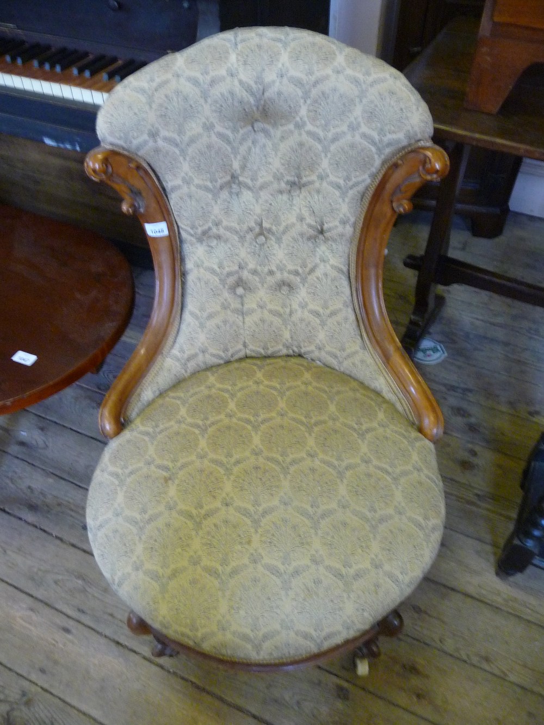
How far is the black table leg at (434, 252) to the chair seat cushion at (267, 510)?
=> 0.87 m
Has the chair seat cushion got more than 2.6 m of space between it and the camera?
=> No
Work out which of the black table leg at (434, 252) and point (160, 500) is closer to the camera.
=> Point (160, 500)
